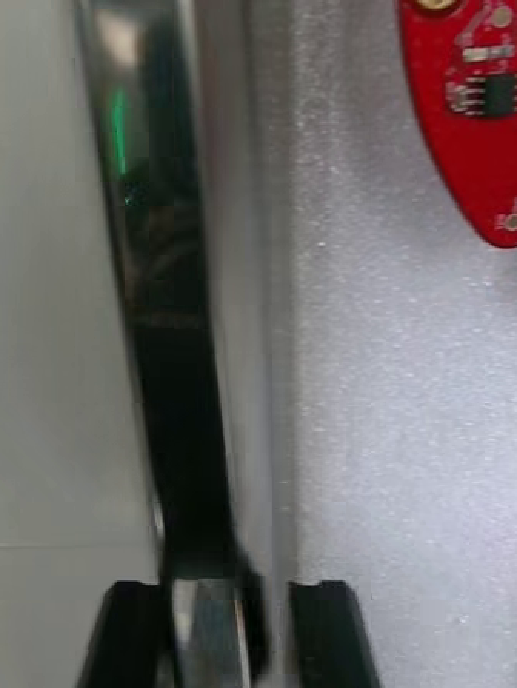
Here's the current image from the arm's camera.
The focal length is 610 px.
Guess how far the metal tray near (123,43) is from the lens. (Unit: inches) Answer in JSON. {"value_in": 2.3}
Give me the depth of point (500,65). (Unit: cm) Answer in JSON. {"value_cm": 6.9}
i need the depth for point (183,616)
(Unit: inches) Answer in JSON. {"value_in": 3.5}
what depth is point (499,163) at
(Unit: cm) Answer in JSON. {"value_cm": 7.3}
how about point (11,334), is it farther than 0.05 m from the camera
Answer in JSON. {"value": true}
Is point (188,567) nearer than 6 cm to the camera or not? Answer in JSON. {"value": false}
